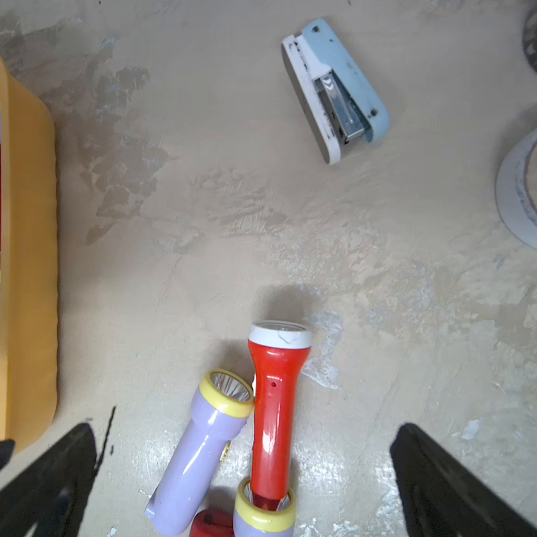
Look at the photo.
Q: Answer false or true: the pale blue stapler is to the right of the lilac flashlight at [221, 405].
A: true
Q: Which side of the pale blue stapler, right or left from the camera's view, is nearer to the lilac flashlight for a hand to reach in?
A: left
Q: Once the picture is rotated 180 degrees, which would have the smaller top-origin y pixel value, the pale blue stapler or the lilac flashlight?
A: the lilac flashlight
